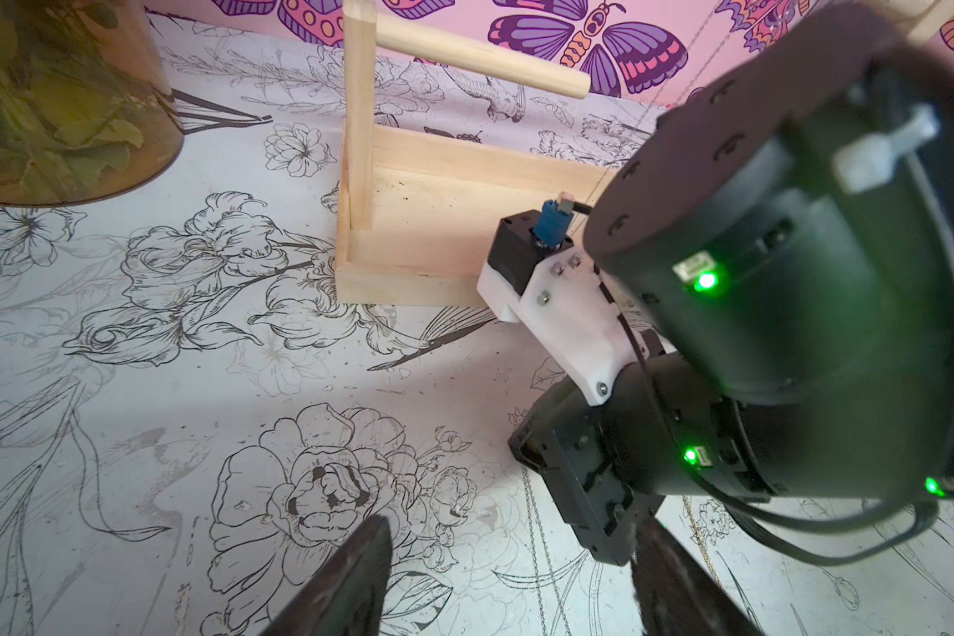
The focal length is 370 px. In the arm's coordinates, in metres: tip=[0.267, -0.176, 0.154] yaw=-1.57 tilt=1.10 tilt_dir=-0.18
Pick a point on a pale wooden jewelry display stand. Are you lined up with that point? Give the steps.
Pale wooden jewelry display stand: pixel (414, 231)
Where the gripper would land if lowered vertically: (430, 573)
Offset right in the picture ≈ -0.044 m
Offset up in the picture ≈ 0.234 m
Picture right, in the arm's axes = (cos(yaw), sin(yaw)) = (cos(-1.57), sin(-1.57)) = (0.001, -1.000)
Picture up, in the arm's axes = (-sin(yaw), cos(yaw)) = (1.000, 0.001)
Move = offset right × picture right + offset up × picture up = -0.044 × (0.001, -1.000) + 0.234 × (1.000, 0.001) = (0.234, 0.044) m
New position = tip + move = (0.267, -0.176) + (0.234, 0.044) = (0.501, -0.132) m
Length of the move = √(0.234² + 0.044²) = 0.238 m
Lined up (within 0.02 m)? 0.238 ≥ 0.02, so no
